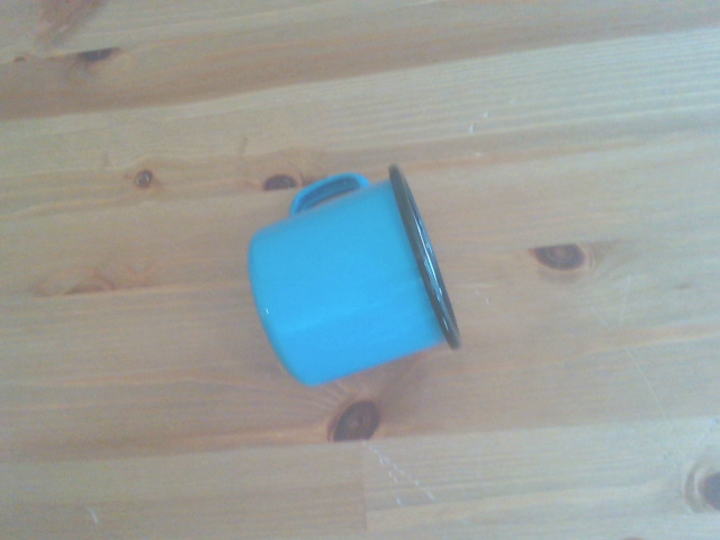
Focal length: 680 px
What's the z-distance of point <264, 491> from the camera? ~37 centimetres
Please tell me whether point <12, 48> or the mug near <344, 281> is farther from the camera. point <12, 48>
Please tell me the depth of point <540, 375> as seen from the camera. ~36 centimetres
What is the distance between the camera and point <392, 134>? ~38 centimetres
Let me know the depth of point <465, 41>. ~38 centimetres
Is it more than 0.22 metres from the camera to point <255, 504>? yes
